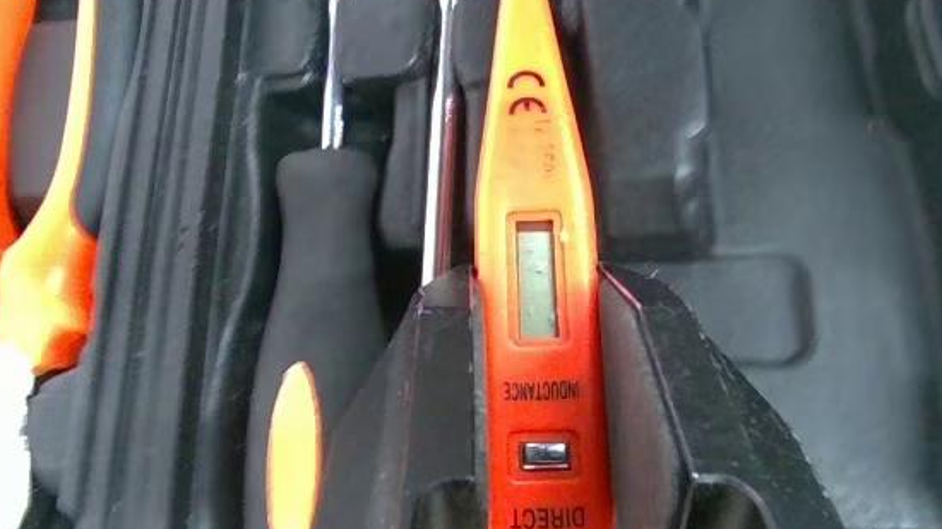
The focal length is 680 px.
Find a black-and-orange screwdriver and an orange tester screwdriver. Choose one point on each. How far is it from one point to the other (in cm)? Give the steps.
Black-and-orange screwdriver: pixel (298, 406), depth: about 11.2 cm
Orange tester screwdriver: pixel (526, 166), depth: about 9.7 cm
Offset across the image: about 5.3 cm
Depth offset = 11.2 - 9.7 = 1.5 cm
Distance = sqrt(offset across the image^2 + depth offset^2) = sqrt(5.3^2 + 1.5^2) = 5.5 cm
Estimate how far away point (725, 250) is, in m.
0.116
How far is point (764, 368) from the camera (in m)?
0.111
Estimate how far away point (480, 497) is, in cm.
6.0
